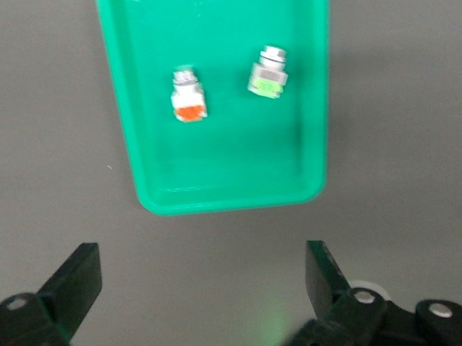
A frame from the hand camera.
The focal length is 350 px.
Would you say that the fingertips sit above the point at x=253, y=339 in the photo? Yes.
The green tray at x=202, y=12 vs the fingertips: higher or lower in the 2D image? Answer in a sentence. The green tray at x=202, y=12 is higher in the 2D image.
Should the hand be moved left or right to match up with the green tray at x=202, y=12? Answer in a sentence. In the photo, the green tray at x=202, y=12 is found to the left of the gripper.
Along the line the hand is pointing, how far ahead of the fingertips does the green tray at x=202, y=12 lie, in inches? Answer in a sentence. Counting only the direction the gripper points, the green tray at x=202, y=12 is ahead of the jaw tips by 11 in.
